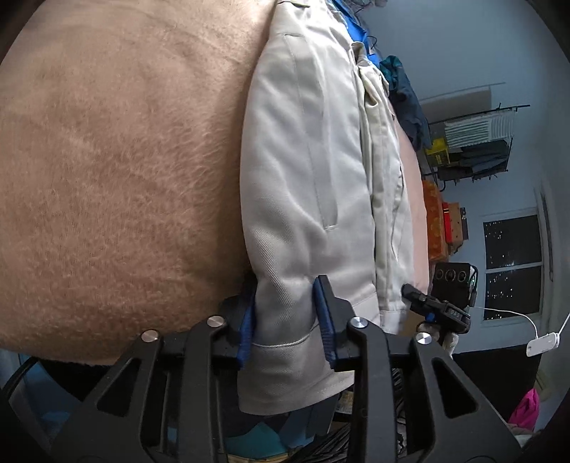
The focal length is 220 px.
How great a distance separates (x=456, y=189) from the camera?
2819 millimetres

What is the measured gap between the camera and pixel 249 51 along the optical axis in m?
0.14

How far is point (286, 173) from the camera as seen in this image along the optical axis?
121 millimetres

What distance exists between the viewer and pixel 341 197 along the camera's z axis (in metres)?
0.16

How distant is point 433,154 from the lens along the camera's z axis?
216.1 cm

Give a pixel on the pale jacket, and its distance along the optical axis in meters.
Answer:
(306, 171), 0.135 meters

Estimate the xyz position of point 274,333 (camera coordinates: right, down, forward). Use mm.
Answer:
(-5, 54, 100)

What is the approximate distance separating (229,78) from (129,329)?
170 mm

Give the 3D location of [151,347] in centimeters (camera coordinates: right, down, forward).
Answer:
(-5.1, 4.6, 6.2)

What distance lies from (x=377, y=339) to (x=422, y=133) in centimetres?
78.3

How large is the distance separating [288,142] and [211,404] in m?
0.13

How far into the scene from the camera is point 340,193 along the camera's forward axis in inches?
6.48

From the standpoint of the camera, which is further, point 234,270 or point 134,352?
point 234,270

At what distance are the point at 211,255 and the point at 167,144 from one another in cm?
6.8

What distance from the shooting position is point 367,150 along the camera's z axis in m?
0.24

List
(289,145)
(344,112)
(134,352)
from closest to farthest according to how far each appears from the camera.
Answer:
(134,352)
(289,145)
(344,112)

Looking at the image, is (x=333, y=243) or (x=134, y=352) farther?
(x=333, y=243)

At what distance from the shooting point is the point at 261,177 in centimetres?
11.1
